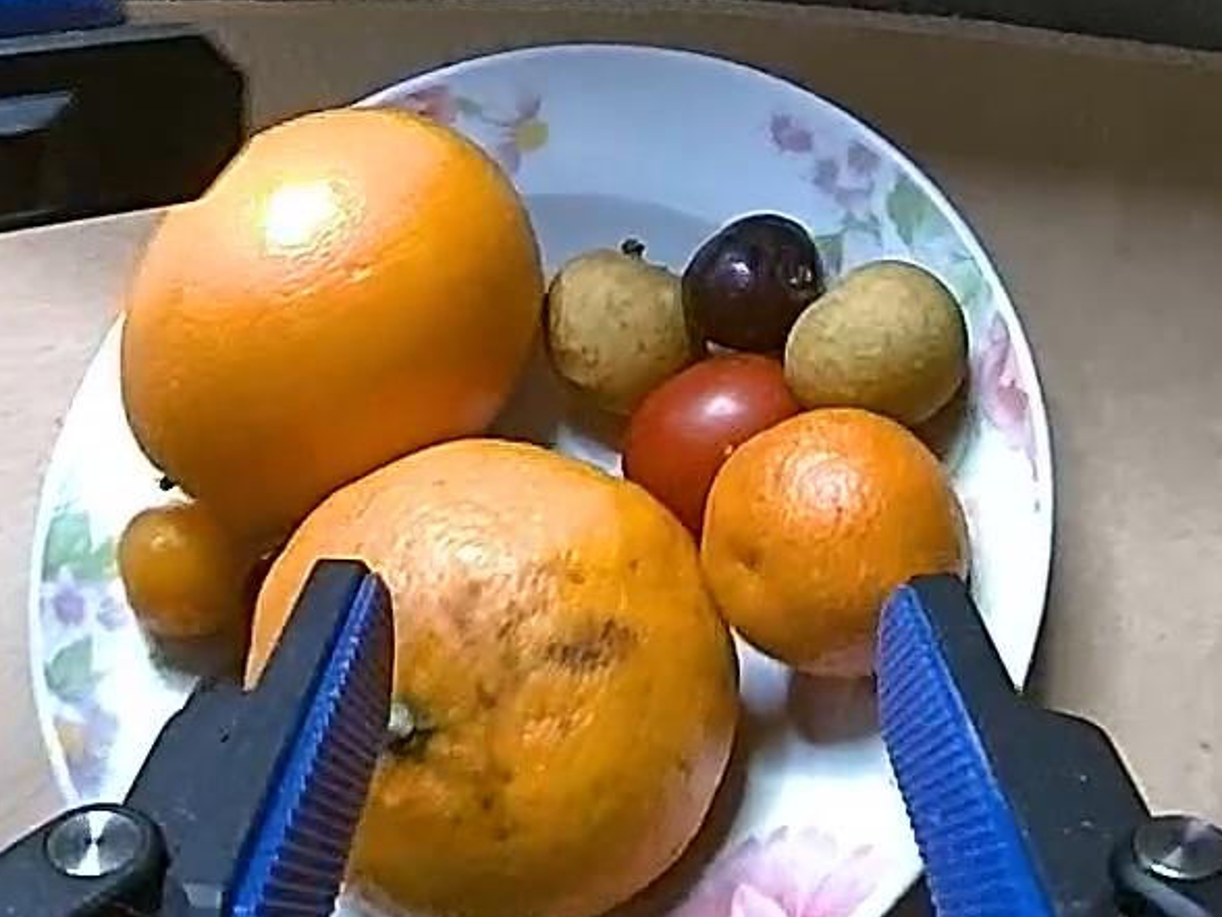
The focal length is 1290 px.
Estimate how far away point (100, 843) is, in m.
0.073
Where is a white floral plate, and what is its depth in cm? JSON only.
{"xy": [722, 109], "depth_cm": 22.5}
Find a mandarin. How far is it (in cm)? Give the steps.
Location: (828, 531)
Opposite edges: (738, 634), (915, 433)
Apparent span = √((915 − 738)² + (634 − 433)²) = 268 px
Real span ≈ 3.6 cm
Distance = focal length × real span / apparent span = 1290 × 3.6 / 268 = 17.3 cm
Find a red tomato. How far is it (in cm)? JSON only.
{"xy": [705, 418], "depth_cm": 19.4}
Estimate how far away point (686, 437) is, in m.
0.193
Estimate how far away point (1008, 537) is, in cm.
17.2
